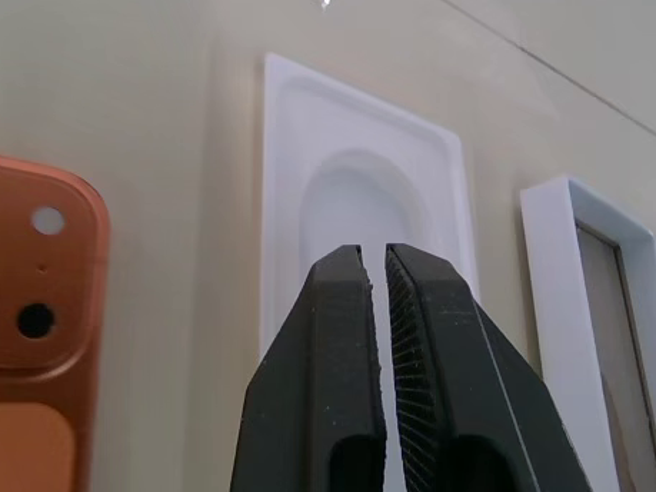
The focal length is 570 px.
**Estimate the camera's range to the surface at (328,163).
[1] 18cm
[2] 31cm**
[1]

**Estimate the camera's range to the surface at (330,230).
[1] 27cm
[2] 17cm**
[2]

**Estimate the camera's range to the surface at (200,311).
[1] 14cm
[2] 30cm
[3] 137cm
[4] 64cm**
[1]

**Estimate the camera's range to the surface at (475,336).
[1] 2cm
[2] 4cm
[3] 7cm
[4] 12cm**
[3]

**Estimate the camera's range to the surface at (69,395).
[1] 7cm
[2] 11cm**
[2]

